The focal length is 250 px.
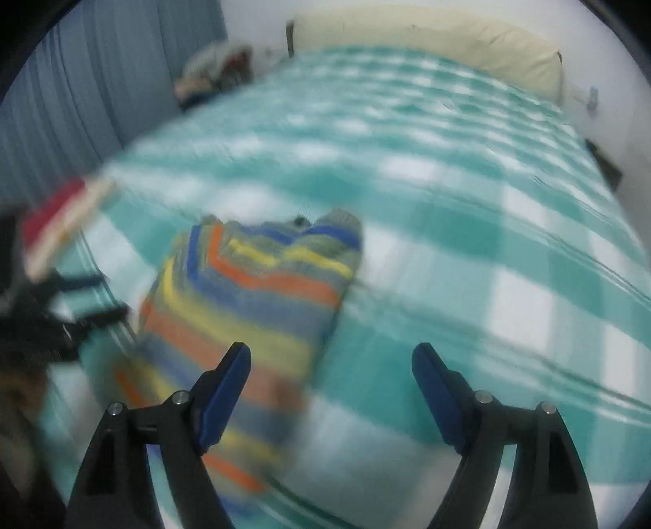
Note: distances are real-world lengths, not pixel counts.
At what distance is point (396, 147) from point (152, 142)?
0.967 metres

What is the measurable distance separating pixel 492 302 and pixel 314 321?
0.506 feet

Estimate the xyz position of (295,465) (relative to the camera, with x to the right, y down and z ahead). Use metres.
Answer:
(-0.022, 0.126, 0.135)

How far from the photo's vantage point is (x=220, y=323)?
7.47 inches

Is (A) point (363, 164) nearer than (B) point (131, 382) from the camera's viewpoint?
No

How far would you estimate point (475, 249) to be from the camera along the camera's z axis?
220 mm

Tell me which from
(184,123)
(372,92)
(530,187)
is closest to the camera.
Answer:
(530,187)

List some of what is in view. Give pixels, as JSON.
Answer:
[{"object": "cream pillow", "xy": [427, 45]}, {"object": "grey curtain", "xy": [102, 81]}]

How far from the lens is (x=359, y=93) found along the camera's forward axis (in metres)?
0.721

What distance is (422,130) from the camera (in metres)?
0.446

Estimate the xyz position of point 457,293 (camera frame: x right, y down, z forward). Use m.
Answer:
(0.112, 0.012, 0.196)

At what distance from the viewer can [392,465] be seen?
0.422ft

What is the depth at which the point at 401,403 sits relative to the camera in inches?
6.07

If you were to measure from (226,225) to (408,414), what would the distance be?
0.256m

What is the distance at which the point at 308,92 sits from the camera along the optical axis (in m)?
0.782

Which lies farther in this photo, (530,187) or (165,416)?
(530,187)

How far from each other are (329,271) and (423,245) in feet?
0.327

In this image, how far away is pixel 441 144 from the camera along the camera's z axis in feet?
1.250
